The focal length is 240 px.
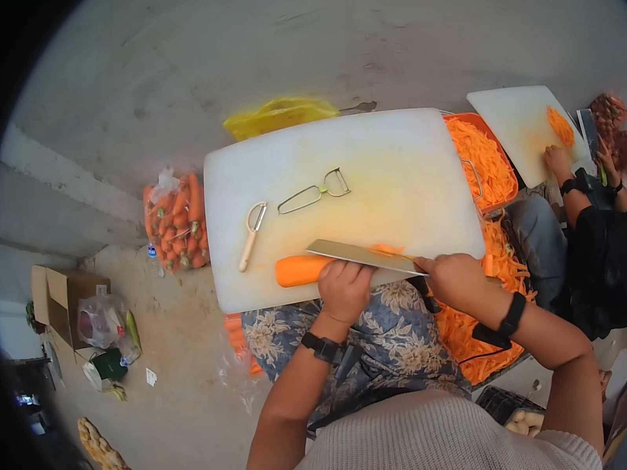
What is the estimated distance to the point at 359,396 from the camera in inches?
15.79

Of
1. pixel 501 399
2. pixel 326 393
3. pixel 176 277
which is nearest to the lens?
pixel 326 393

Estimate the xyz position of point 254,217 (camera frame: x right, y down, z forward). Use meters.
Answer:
(-0.116, -0.034, 0.465)

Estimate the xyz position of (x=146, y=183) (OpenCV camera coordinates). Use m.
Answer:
(-0.643, -0.198, 0.739)

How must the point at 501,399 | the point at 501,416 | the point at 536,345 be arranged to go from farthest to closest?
the point at 501,399 → the point at 501,416 → the point at 536,345

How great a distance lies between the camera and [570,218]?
1.124ft

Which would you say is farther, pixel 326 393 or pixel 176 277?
pixel 176 277

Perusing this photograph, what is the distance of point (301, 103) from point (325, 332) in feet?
2.033

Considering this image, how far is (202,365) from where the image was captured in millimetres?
844

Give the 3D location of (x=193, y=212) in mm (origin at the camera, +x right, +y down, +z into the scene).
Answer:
(-424, -83, 771)

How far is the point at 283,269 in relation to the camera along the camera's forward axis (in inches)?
15.71

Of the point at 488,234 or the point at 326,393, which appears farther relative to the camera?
the point at 488,234

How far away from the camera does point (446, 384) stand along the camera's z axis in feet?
1.200

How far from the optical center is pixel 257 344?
1.503 ft

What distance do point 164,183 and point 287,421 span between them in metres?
0.730

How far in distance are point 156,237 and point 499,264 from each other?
1118 millimetres

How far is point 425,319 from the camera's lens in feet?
1.444

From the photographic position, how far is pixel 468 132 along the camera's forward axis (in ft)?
1.702

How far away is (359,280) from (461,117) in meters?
0.604

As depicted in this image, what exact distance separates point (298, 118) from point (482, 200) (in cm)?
59.6

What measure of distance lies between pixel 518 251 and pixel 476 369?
380mm

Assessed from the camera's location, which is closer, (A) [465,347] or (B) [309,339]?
(B) [309,339]

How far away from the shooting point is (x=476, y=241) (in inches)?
15.60
